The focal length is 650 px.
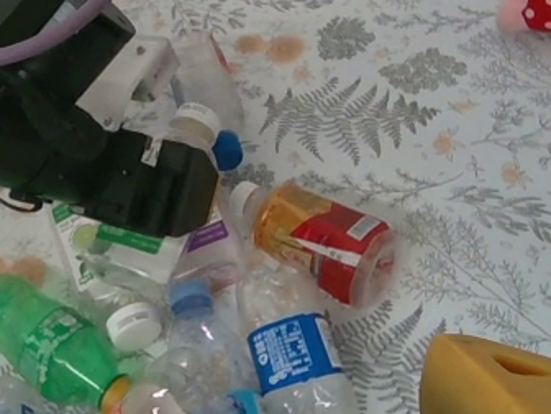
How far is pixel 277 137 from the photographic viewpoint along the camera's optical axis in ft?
1.966

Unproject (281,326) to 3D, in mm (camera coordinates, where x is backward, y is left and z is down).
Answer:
(-440, -2, 77)

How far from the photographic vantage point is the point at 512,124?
0.562 meters

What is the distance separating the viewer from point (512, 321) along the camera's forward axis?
478 millimetres

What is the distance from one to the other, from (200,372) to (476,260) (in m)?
0.218

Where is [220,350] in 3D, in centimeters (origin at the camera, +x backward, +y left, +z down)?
(-47.0, 4.0, 10.1)

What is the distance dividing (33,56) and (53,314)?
0.244m

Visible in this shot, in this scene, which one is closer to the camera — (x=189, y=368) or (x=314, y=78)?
(x=189, y=368)

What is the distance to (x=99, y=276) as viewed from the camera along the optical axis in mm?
502

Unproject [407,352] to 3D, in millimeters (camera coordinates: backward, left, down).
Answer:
(-478, -89, 99)

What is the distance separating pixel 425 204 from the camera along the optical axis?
21.14 inches

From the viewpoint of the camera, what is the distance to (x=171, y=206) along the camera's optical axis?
1.353 ft

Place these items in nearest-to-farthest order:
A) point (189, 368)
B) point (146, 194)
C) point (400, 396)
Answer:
point (146, 194)
point (189, 368)
point (400, 396)

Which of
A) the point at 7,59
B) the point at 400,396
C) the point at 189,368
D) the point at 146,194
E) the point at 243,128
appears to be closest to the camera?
the point at 7,59

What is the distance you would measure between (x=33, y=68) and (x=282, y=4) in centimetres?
44.6

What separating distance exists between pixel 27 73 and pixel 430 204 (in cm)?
34.4

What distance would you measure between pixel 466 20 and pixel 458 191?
195mm

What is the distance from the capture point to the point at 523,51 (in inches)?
23.67

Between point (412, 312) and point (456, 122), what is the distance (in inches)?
6.98

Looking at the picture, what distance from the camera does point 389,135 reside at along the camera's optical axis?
57.8 centimetres

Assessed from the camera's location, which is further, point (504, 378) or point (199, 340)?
point (199, 340)

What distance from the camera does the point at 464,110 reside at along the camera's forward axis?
0.578 m

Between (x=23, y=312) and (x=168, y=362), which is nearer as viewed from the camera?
(x=168, y=362)
